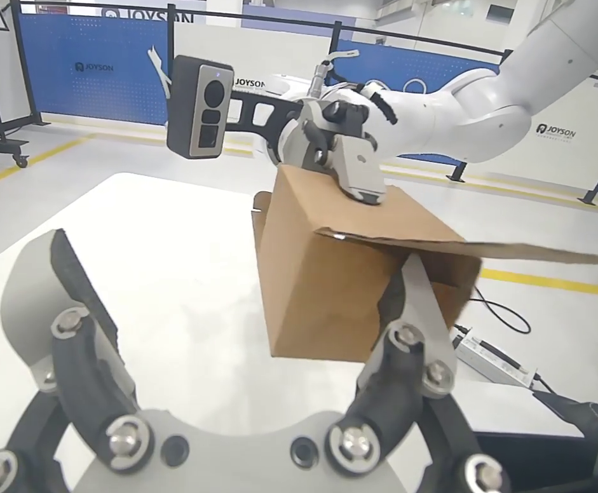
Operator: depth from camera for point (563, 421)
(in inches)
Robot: 26.8 in
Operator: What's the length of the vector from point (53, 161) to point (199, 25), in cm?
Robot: 168.3 cm
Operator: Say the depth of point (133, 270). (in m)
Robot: 0.409 m
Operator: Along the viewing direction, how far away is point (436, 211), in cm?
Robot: 248.5 cm
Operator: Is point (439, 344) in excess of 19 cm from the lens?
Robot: no
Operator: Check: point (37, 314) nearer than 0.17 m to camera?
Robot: yes
